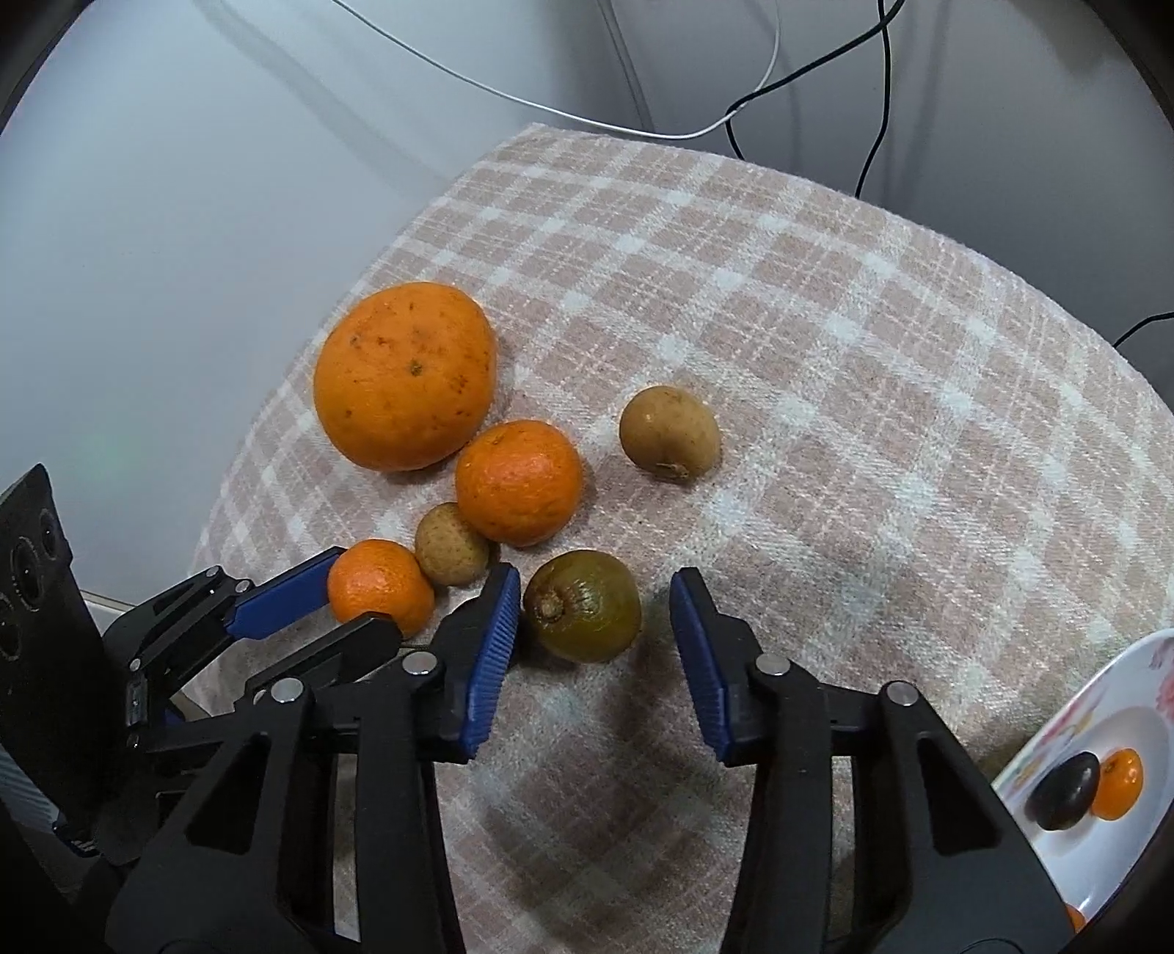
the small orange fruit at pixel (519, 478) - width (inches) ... 1.5
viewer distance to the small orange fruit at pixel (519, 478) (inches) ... 4.9
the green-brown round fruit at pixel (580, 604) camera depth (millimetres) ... 110
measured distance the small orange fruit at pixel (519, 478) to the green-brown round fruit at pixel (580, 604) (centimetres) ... 3.8
